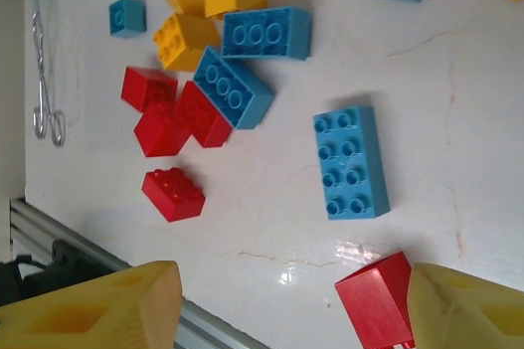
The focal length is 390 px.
Question for the scene: gripper goes 0.25 metres ahead in its facing direction — is the blue two-by-four still beyond it? Reply YES or NO.
NO
Which way is the blue two-by-four from the gripper, left or right?
right
you're the gripper. is the red brick less than 0.06 metres from your fingertips? Reply YES or NO.
NO
